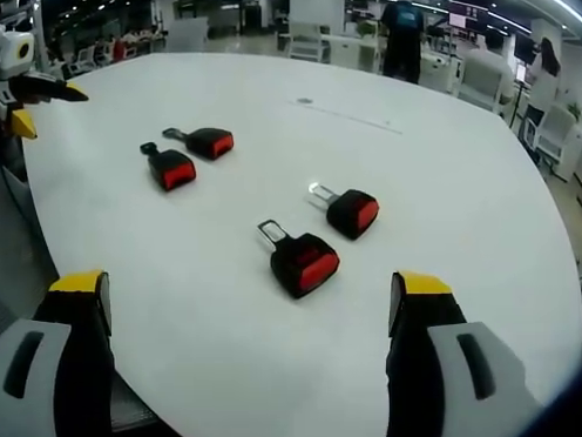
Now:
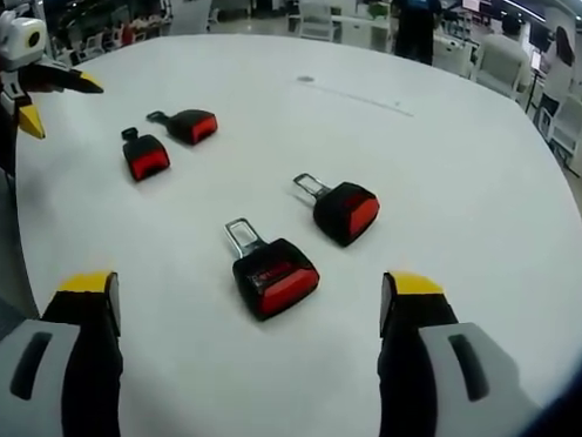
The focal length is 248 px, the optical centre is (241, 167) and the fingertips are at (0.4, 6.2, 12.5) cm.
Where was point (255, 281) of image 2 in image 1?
[291, 266]
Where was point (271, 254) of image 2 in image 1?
[302, 244]
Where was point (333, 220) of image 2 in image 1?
[344, 219]
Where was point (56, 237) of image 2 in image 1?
[90, 242]
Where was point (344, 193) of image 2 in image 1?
[350, 198]
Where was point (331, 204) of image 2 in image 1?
[341, 207]
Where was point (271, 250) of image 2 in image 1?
[301, 242]
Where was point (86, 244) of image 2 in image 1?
[123, 248]
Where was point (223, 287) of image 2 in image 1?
[259, 275]
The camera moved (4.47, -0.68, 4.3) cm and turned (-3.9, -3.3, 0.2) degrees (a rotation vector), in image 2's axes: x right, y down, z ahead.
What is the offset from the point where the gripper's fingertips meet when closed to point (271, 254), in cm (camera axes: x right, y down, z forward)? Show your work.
Match in image 1: (302, 244)
Lens distortion: too large to triangulate
Depth: about 16.2 cm
Right of the camera: about 2.1 cm
Down from the camera: about 6.0 cm
From the fingertips = (right, down, depth) - fingertips = (2.1, 6.0, 16.2) - (0.4, 6.2, 12.5) = (1.7, -0.2, 3.7) cm
Is that point where the fingertips would close? no
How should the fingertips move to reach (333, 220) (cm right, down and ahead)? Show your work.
Match in image 1: (344, 219)
Lens distortion: too large to triangulate
Depth: about 19.2 cm
Right of the camera: about 7.6 cm
Down from the camera: about 4.4 cm
From the fingertips = (right, down, depth) - fingertips = (7.6, 4.4, 19.2) - (0.4, 6.2, 12.5) = (7.2, -1.8, 6.7) cm
Is that point where the fingertips would close? no
